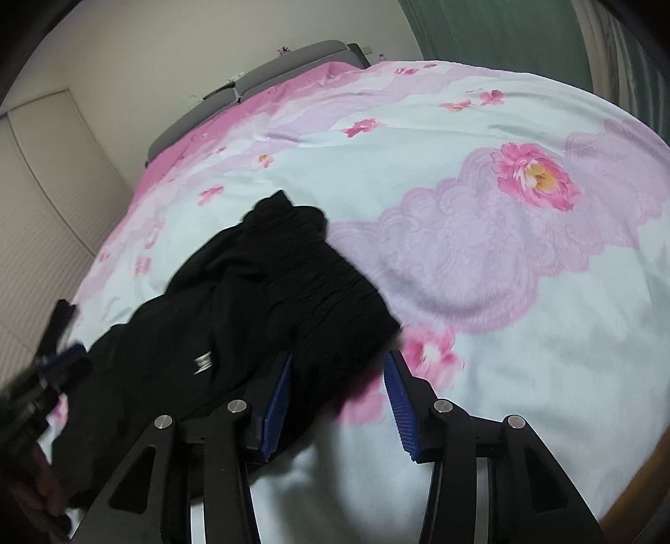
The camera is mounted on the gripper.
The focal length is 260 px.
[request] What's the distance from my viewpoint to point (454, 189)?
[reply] About 18.3 centimeters
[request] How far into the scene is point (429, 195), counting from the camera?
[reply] About 19.1 centimeters
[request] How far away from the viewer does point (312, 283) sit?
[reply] About 16.4 centimeters
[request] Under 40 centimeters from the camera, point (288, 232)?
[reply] Yep
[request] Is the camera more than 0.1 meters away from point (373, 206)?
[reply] Yep
